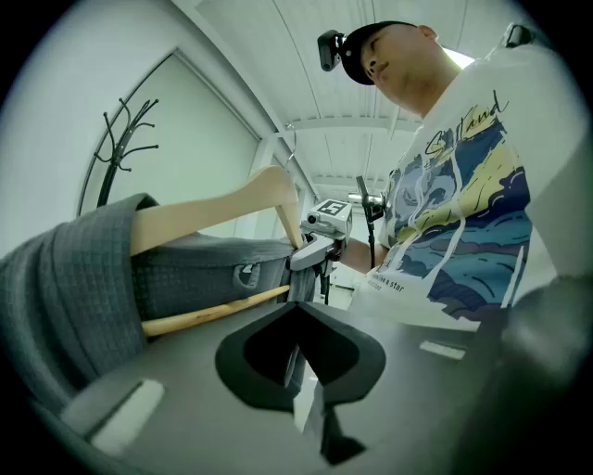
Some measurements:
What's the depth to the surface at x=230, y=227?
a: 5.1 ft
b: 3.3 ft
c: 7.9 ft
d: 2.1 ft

a

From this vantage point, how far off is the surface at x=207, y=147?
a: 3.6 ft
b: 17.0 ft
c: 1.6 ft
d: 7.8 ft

a

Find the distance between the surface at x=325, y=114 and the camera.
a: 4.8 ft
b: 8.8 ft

a

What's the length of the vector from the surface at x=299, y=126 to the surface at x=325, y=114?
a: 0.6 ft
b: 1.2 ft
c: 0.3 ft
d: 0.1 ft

b

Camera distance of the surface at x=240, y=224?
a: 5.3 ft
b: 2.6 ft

a

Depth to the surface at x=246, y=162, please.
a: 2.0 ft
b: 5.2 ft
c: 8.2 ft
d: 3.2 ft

b

